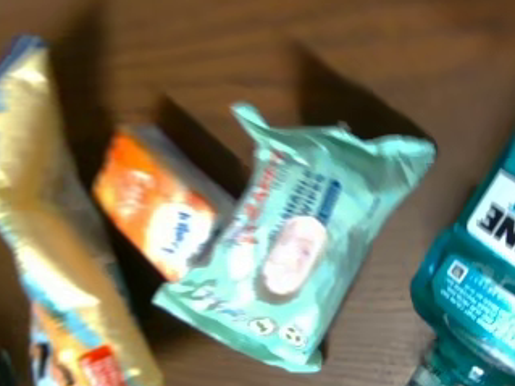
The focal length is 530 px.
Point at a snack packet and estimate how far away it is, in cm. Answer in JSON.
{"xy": [163, 201], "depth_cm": 25.1}
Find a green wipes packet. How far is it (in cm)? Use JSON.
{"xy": [260, 293], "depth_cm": 22.0}
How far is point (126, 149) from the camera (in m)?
0.262
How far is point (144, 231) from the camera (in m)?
0.262
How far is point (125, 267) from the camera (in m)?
0.322
